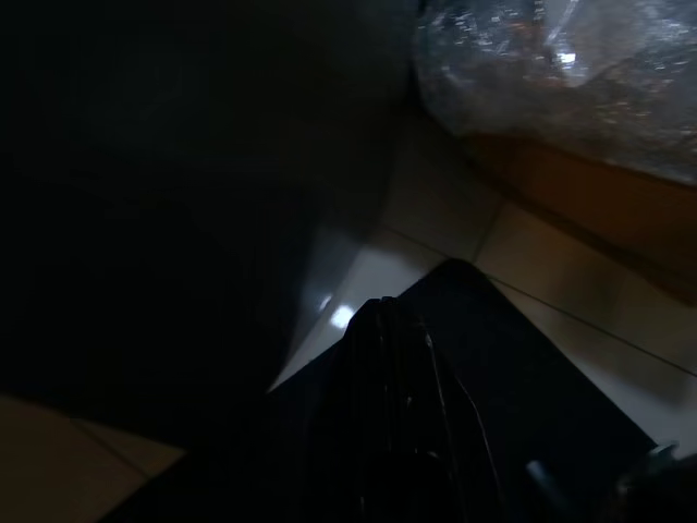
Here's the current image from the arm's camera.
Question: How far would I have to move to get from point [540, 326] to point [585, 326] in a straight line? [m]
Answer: approximately 0.078 m

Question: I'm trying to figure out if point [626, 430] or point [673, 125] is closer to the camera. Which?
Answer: point [673, 125]

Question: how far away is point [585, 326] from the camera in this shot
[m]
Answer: approximately 0.712 m

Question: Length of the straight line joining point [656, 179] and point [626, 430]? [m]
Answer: approximately 0.376 m

